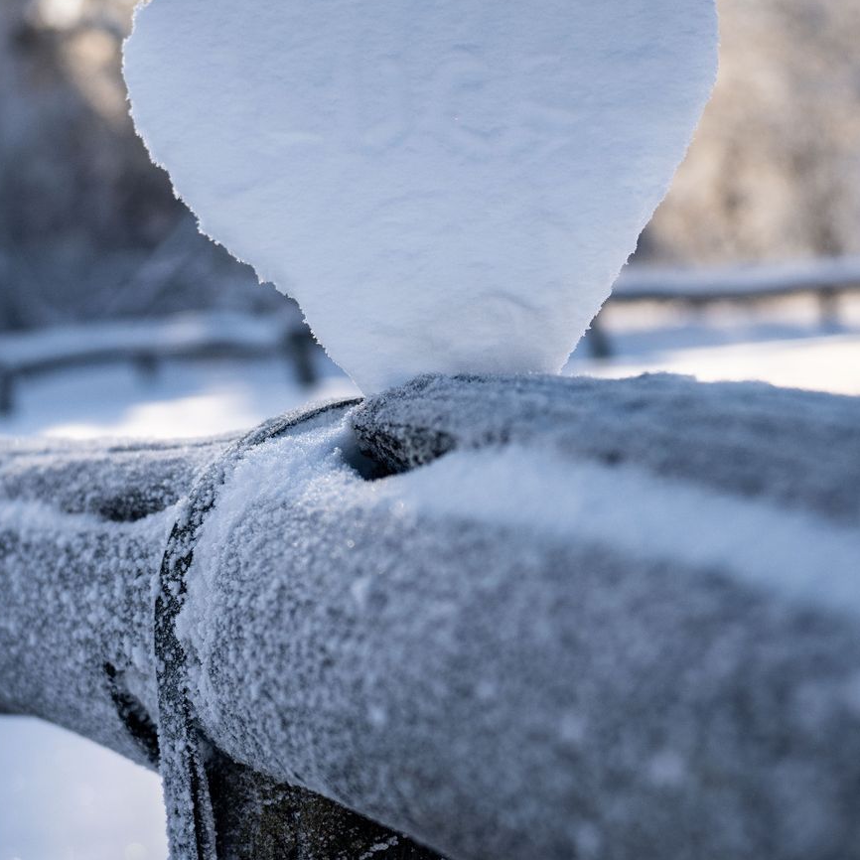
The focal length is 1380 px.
| the spot at pixel 465,35 vs the spot at pixel 849,711 depth delta | 124 millimetres |
| depth at the snow heart | 519 millimetres |
| Euclidean distance the spot at pixel 849,711 to the snow heart @ 437,114 | 258 millimetres |
| depth reading for the spot at pixel 711,664 | 403 millimetres |
| the spot at pixel 366,209 observed depth | 532 millimetres |
